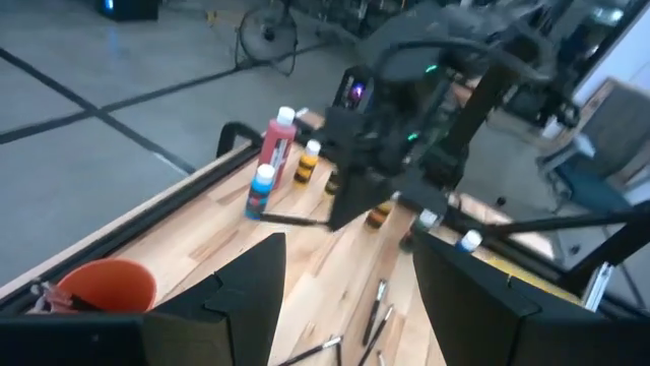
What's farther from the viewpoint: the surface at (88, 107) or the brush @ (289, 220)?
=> The surface at (88, 107).
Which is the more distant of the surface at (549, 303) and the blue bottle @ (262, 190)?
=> The blue bottle @ (262, 190).
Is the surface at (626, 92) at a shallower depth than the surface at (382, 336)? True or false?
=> False.
